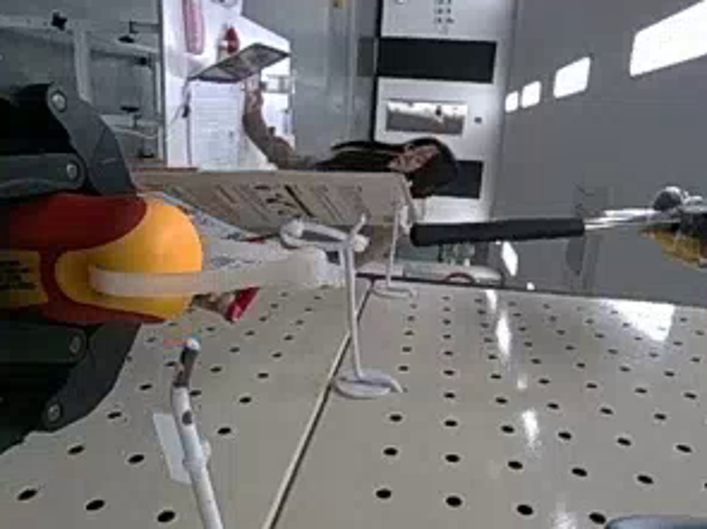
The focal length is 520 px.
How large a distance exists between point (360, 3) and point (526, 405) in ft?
16.55

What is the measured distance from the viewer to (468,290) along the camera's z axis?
481 mm

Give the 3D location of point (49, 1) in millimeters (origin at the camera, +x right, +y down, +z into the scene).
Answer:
(-1069, -929, 1849)

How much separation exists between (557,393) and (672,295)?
2.50 meters

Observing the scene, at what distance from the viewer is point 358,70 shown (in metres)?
4.80

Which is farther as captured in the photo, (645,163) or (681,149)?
(645,163)

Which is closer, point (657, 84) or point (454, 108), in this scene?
point (657, 84)

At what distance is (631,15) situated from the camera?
120.20 inches

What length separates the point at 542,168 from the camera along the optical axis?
12.800 feet

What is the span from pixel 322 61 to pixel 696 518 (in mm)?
4848

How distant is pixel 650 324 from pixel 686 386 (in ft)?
0.37

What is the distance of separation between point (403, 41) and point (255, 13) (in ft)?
4.75

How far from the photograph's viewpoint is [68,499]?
0.21 metres

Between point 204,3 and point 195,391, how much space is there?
5.279 feet

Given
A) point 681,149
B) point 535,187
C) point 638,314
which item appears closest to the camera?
point 638,314

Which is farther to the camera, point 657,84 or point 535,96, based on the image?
point 535,96

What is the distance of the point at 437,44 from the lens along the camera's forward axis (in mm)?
4523

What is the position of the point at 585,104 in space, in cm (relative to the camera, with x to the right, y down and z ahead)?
(157.8, -109.1, 345.1)

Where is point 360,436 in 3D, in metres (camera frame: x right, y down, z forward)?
(0.004, 0.084, 0.254)

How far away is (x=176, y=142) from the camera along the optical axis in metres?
1.54

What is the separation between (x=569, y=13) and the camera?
3.67 meters

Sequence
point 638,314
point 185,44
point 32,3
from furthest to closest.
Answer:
point 32,3 > point 185,44 > point 638,314

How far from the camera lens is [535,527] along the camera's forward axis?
19.9 centimetres
